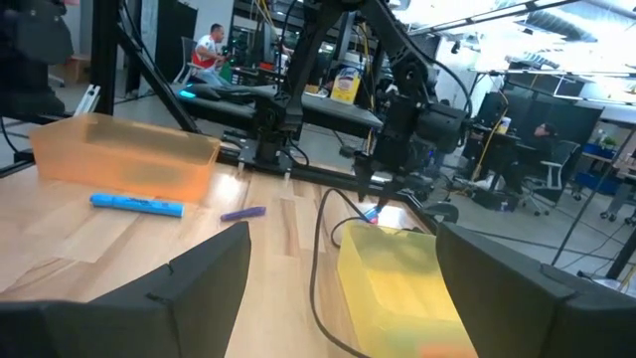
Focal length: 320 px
Operator: Point (x=232, y=224) is how far from the camera? Reply in plain English.
Robot: Close to 0.50 m.
Operator: Point (x=539, y=32) is how far from the camera? Reply in plain English.
Robot: Close to 4.58 m.
Operator: Point (x=621, y=48) is how far from the camera? Reply in plain English.
Robot: Close to 4.26 m.
Operator: Point (x=624, y=123) is how far from the camera? Reply in plain English.
Robot: Close to 4.47 m.
Operator: Point (x=521, y=68) is how far from the camera? Reply in plain English.
Robot: Close to 4.77 m.
Operator: Point (x=452, y=228) is how far from the camera? Reply in plain English.
Robot: Close to 0.10 m.
